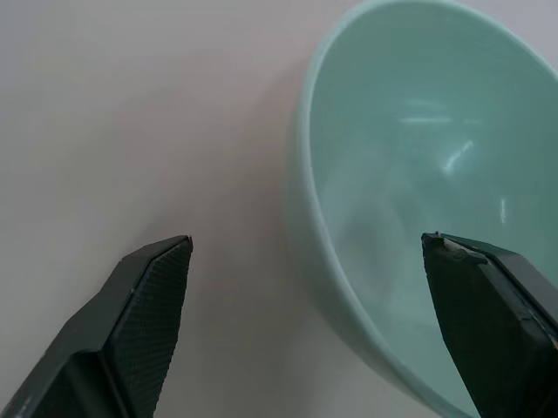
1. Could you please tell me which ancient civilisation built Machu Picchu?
The Inca civilisation
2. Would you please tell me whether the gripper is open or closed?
It is open.
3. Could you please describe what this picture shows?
A pale green, glossy bowl sits on a plain light surface, with two dark gripper fingers reaching in from the bottom of the view.
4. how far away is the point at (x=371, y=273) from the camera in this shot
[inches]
5.1 inches
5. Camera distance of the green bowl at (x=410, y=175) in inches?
5.8 inches
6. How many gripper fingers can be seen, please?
Two gripper fingers can be seen.
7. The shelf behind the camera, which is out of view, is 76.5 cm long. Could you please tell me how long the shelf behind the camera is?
The shelf behind the camera is 76.5 cm long.
